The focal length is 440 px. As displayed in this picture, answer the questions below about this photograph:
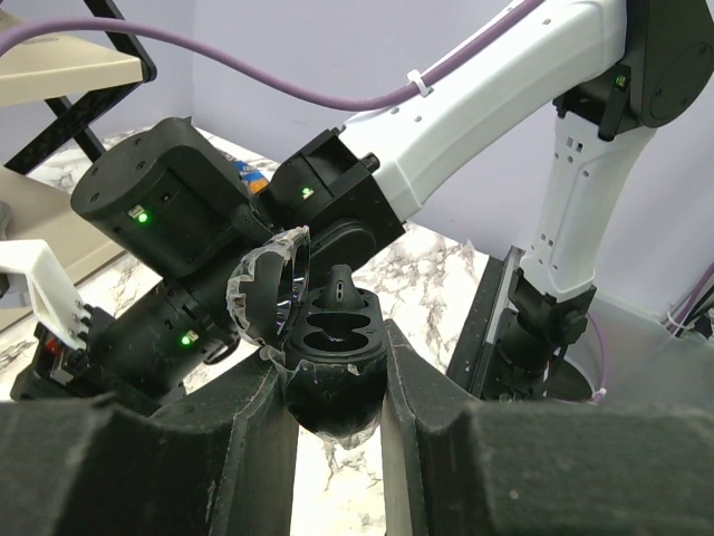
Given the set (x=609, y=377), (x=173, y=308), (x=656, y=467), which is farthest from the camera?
(x=609, y=377)

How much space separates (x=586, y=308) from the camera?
480 millimetres

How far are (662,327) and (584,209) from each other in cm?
50.6

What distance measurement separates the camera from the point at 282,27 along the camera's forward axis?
2.600ft

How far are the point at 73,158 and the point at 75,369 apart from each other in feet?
2.04

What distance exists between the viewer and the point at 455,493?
40mm

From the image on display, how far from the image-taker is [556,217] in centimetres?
40.3

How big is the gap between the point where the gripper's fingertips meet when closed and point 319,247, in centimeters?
10.3

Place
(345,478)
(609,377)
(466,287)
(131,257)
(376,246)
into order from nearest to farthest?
(376,246), (345,478), (131,257), (609,377), (466,287)

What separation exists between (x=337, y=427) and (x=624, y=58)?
0.977 ft

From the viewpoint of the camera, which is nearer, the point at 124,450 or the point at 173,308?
the point at 124,450

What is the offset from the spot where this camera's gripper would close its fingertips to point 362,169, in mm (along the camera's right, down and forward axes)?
(7, -78, 100)

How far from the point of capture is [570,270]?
1.415 feet

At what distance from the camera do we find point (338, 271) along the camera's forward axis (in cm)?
12.9

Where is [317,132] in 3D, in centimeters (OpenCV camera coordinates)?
(-8.4, -27.9, 86.4)

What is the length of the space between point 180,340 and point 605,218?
1.189 ft

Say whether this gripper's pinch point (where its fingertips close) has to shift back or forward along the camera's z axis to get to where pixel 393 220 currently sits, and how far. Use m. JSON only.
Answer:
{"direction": "forward", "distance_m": 0.120}

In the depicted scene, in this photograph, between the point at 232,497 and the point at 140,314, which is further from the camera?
the point at 140,314

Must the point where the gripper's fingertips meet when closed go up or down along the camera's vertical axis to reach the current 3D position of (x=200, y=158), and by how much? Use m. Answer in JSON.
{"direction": "up", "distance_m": 0.074}

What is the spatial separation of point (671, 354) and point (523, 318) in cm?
34.1

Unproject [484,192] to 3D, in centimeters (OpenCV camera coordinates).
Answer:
(22.5, -14.6, 78.9)

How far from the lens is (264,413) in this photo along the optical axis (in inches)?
3.18

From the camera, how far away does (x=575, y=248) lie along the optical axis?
41.0 centimetres

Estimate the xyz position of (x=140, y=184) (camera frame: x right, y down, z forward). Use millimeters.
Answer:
(-101, -41, 199)

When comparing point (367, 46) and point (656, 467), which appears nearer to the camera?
point (656, 467)

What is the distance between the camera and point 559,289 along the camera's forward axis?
1.469 ft

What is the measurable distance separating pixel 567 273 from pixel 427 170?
0.801 feet
